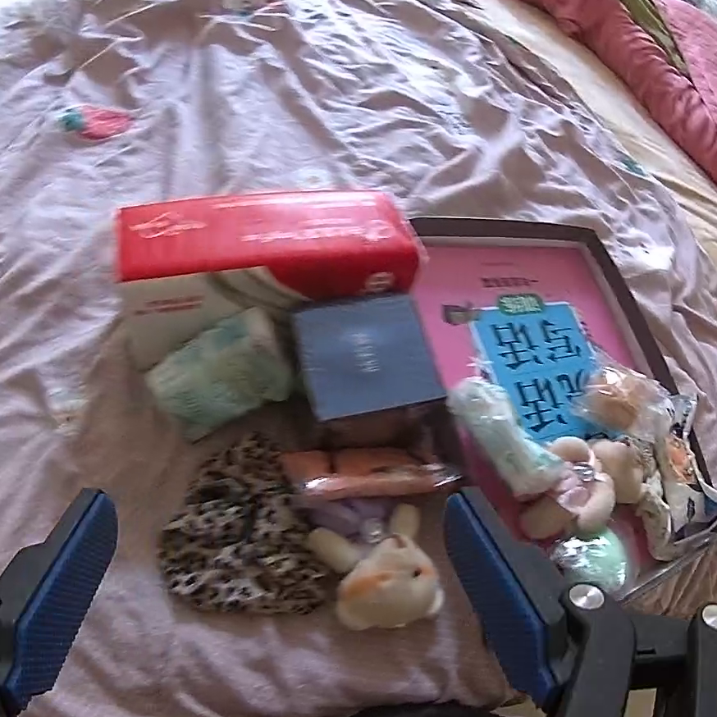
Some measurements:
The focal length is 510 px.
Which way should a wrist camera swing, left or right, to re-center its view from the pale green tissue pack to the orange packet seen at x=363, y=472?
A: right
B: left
A
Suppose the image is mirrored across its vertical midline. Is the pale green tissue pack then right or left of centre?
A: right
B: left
A
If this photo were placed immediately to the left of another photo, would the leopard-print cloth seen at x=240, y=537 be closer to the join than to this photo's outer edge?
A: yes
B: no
B
